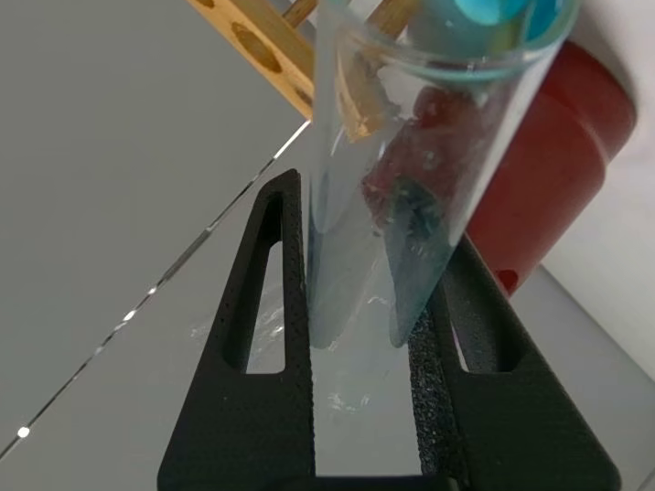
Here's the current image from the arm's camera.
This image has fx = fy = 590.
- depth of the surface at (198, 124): 39.0 centimetres.
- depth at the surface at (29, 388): 38.6 centimetres.
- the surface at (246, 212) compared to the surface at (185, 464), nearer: The surface at (185, 464).
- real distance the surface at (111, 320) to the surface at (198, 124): 14.4 centimetres.
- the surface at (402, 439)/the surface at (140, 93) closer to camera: The surface at (140, 93).
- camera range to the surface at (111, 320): 39.4 centimetres.
